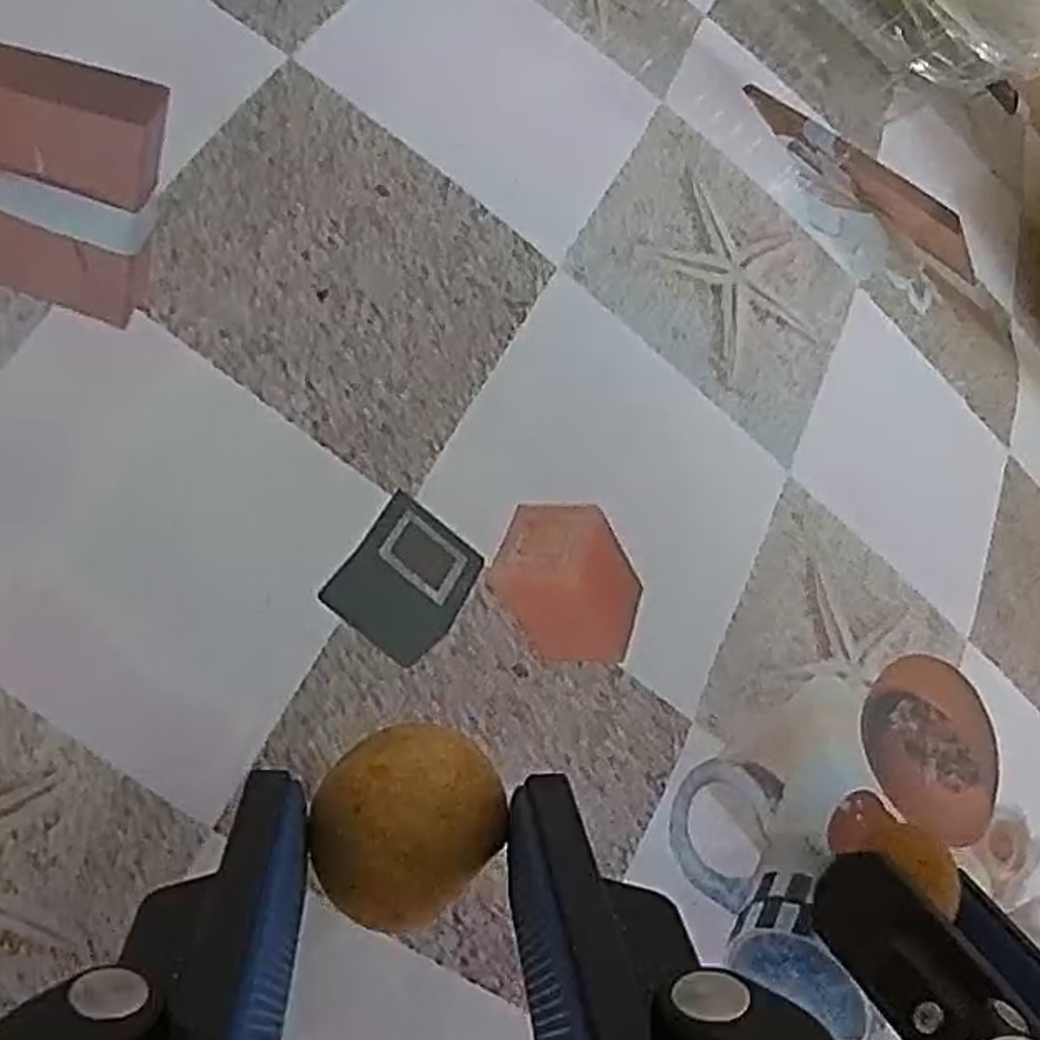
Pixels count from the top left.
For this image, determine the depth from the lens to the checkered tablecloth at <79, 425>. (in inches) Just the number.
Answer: 6.0
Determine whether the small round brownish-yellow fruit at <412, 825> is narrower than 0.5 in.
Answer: no
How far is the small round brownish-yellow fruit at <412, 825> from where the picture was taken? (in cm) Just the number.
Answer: 11.8
